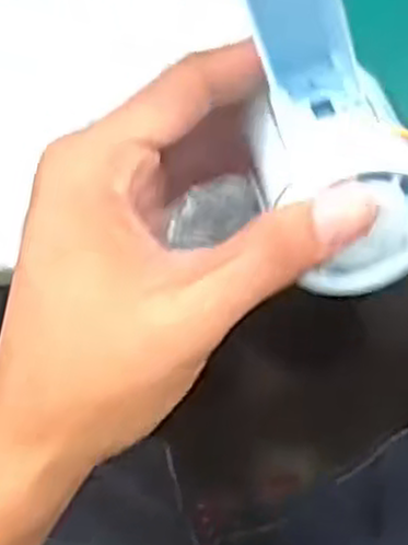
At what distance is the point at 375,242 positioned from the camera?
0.854ft

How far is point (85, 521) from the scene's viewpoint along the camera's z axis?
59.5 cm

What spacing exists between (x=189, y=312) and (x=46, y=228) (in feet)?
0.165

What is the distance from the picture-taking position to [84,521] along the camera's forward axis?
0.595m

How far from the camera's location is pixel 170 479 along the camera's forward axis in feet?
2.080

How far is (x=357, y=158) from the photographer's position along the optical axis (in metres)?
0.253

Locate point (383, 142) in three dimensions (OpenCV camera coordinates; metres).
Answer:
(0.056, -0.040, 0.252)

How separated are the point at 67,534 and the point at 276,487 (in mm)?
413

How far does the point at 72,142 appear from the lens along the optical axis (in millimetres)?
248

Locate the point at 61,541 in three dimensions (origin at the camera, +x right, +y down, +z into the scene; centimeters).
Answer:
(-9.1, 17.3, 58.4)

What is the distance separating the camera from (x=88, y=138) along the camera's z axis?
0.247m

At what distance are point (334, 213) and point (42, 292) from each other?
86 millimetres

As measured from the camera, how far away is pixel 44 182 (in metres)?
0.249

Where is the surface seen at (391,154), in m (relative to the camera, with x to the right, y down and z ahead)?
(0.058, -0.037, 0.252)

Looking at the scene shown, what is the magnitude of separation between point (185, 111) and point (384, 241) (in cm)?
7.5

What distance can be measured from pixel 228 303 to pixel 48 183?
0.064 m

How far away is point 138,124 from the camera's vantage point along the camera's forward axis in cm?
24.6

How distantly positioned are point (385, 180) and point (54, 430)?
4.69 inches
